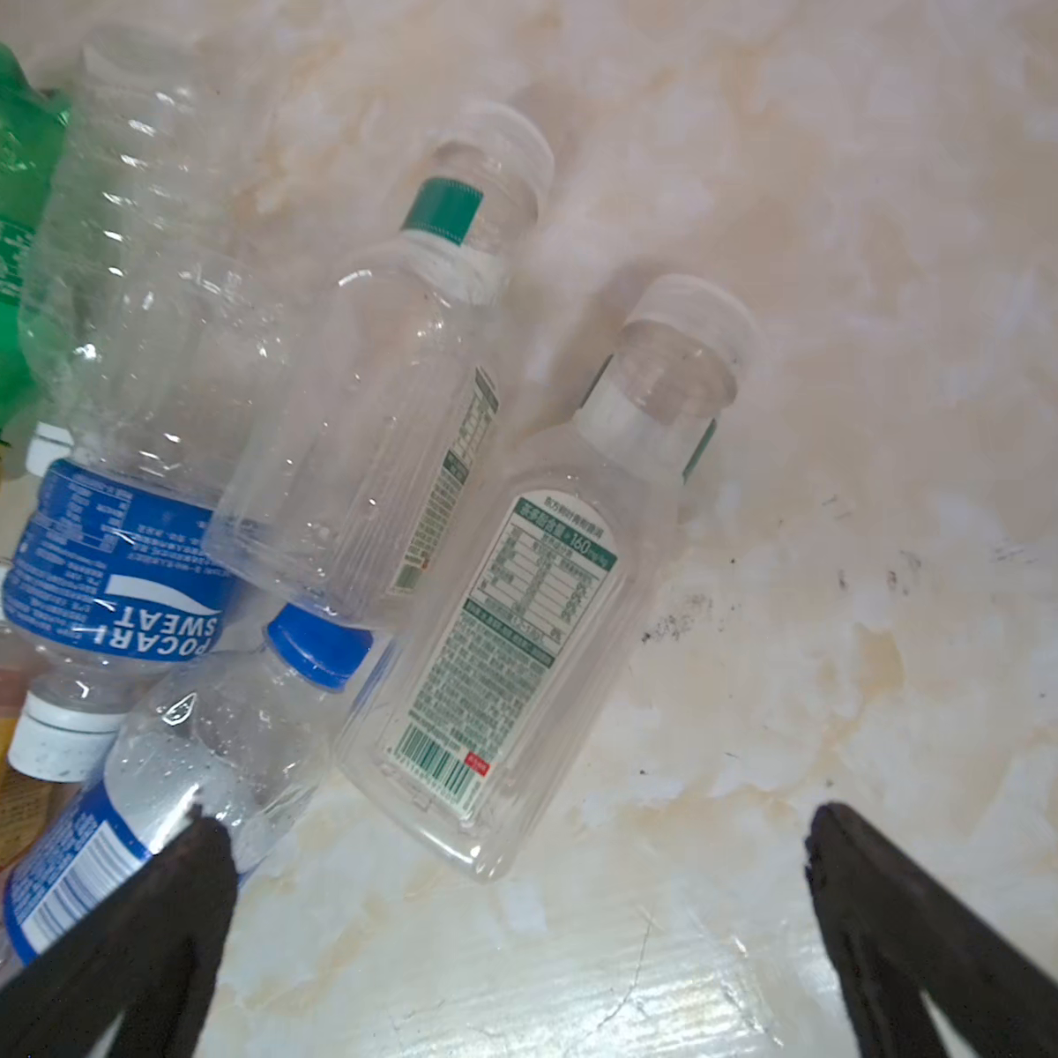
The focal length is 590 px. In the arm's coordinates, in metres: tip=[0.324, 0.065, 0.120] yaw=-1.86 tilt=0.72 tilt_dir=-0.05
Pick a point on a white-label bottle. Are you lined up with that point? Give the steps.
White-label bottle: at (465, 736)
Spot straight below the gripper: (559, 770)
Error right in the image ≈ -0.023 m
Error up in the image ≈ 0.008 m
Image right, in the arm's axes = (cos(yaw), sin(yaw)) = (cos(-1.86), sin(-1.86)) = (-0.285, -0.958)
Image up, in the arm's axes = (-sin(yaw), cos(yaw)) = (0.958, -0.285)
Move = error right * image right + error up * image up = -0.023 * (-0.285, -0.958) + 0.008 * (0.958, -0.285) = (0.014, 0.020) m
New position = tip + move = (0.324, 0.065) + (0.014, 0.020) = (0.338, 0.085) m
Length of the move = sqrt(0.014^2 + 0.020^2) = 0.024 m
Lined up (within 0.02 m)? 0.024 >= 0.02, so no
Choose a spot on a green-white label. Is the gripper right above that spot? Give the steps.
Green-white label: at (547, 567)
Spot straight below the gripper: (559, 770)
Error right in the image ≈ -0.002 m
Error up in the image ≈ 0.048 m
Image right, in the arm's axes = (cos(yaw), sin(yaw)) = (cos(-1.86), sin(-1.86)) = (-0.285, -0.958)
Image up, in the arm's axes = (-sin(yaw), cos(yaw)) = (0.958, -0.285)
Move = error right * image right + error up * image up = -0.002 * (-0.285, -0.958) + 0.048 * (0.958, -0.285) = (0.047, -0.012) m
New position = tip + move = (0.324, 0.065) + (0.047, -0.012) = (0.371, 0.053) m
Length of the move = sqrt(0.047^2 + (-0.012)^2) = 0.049 m
Lined up (within 0.02 m)? 0.049 >= 0.02, so no
